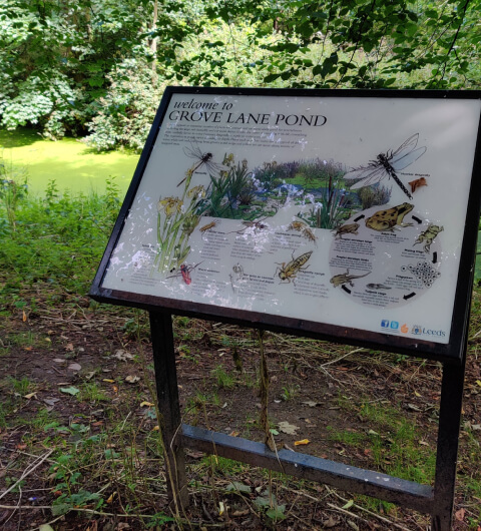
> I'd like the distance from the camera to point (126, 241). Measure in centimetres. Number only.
189
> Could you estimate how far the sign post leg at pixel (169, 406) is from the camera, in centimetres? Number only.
204
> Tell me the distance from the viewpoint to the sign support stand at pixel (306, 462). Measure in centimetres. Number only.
191
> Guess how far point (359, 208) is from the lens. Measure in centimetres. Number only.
172
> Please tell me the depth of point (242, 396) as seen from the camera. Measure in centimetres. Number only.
283
